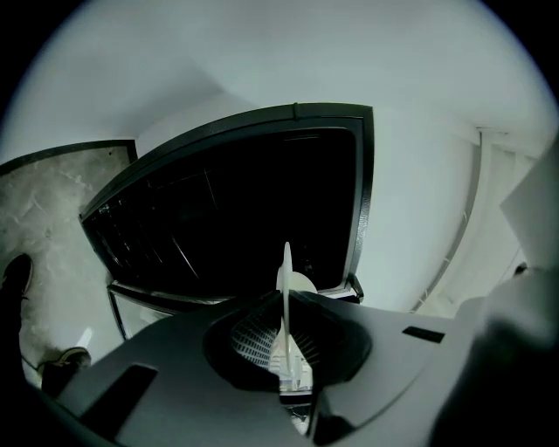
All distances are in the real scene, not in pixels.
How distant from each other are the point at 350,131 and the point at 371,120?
0.039m

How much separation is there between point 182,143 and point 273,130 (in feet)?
0.446

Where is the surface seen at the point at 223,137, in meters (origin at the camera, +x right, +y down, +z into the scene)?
(-0.081, -0.119, 0.152)

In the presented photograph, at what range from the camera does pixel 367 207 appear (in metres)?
0.201

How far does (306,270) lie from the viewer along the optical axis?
323mm

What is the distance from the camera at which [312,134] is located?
16.2 centimetres

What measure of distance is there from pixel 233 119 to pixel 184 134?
0.255 feet

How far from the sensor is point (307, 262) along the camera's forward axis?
12.85 inches

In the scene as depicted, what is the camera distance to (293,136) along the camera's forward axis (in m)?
0.168

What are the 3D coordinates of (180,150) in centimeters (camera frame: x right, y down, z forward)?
(-15.5, -11.3, 15.5)

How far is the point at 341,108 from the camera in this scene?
5.25 inches

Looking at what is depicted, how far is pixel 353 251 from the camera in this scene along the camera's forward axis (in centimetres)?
24.6

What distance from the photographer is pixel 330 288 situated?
28.8cm

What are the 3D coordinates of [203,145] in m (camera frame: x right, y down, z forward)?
(-0.114, -0.114, 0.156)

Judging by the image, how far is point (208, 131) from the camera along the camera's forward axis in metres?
0.143
